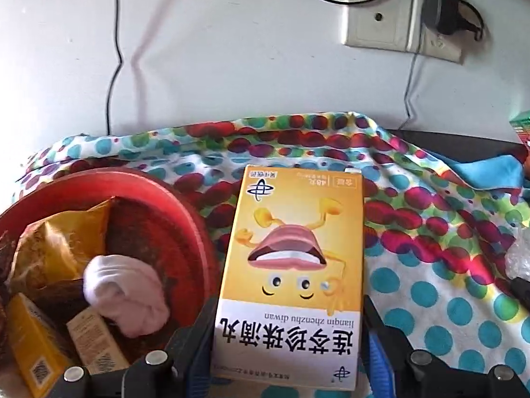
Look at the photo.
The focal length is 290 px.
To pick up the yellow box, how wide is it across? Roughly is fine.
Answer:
Measured across, the yellow box comes to 0.05m.
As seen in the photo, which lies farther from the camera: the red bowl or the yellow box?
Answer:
Of the two, the red bowl and the yellow box, the farther is the red bowl.
